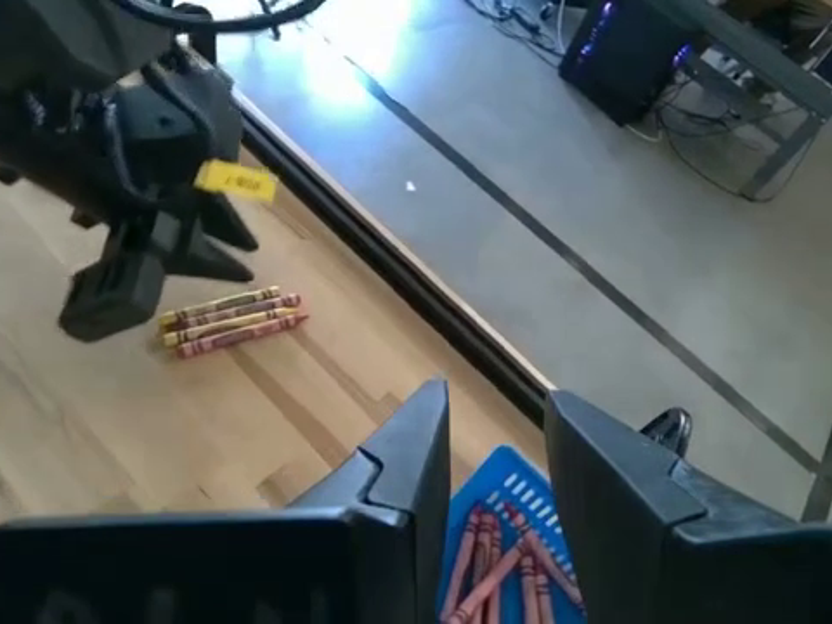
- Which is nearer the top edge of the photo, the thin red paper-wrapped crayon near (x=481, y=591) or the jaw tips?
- The jaw tips
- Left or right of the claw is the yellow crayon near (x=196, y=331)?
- Left
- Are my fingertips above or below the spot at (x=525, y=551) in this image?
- Above
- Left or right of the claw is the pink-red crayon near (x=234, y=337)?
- Left
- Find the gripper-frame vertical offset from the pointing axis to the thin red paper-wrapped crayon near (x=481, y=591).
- 21 cm down
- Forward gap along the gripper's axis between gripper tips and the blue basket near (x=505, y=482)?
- 20 cm
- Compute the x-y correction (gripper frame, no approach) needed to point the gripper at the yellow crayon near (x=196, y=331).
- 19 cm left / 9 cm down
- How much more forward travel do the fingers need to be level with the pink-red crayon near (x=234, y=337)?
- 26 cm
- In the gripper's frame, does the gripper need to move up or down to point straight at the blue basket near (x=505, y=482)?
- Down
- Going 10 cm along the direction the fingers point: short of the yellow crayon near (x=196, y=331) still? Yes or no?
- Yes
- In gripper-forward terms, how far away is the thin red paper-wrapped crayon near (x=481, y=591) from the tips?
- 15 cm
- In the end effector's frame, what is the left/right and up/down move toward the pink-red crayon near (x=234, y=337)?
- 17 cm left / 10 cm down
